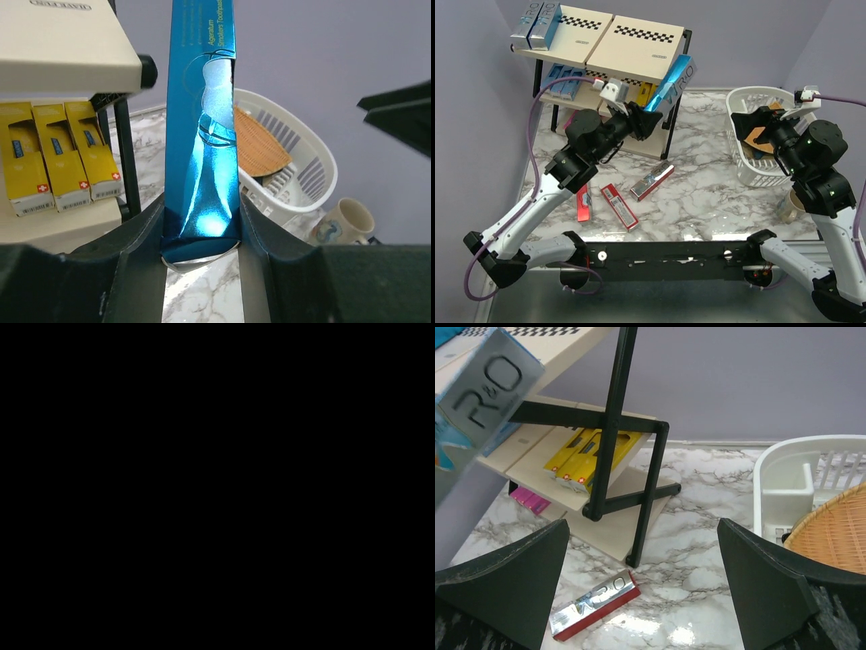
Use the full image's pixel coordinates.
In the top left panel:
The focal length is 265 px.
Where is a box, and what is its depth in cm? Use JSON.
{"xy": [202, 135], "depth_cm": 13.3}
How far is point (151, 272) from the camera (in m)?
0.09
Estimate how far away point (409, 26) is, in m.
0.55
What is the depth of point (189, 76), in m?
0.14
